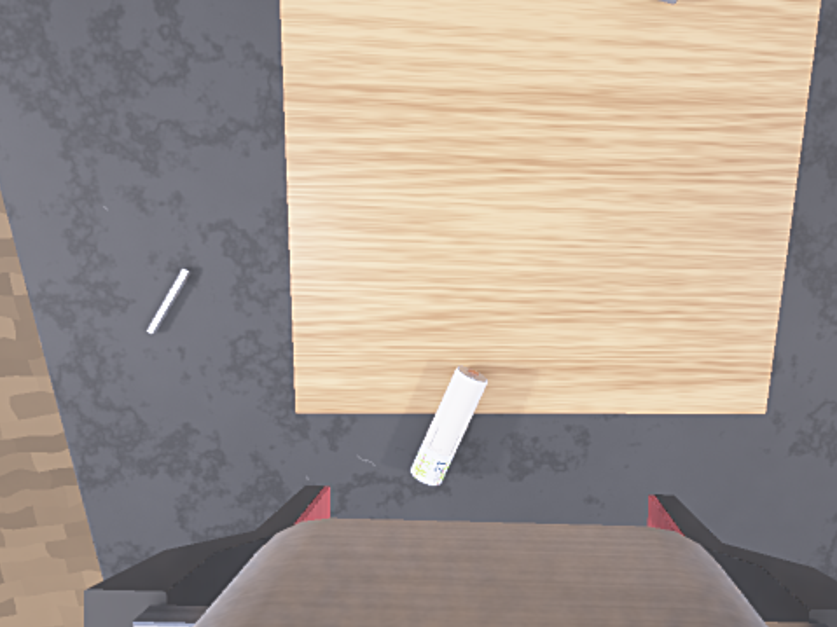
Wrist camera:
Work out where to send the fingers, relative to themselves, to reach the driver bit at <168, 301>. left: 0.167 m, up: 0.048 m, forward: 0.182 m
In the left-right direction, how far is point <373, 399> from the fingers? left: 0.066 m
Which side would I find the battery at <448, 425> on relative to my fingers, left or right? left
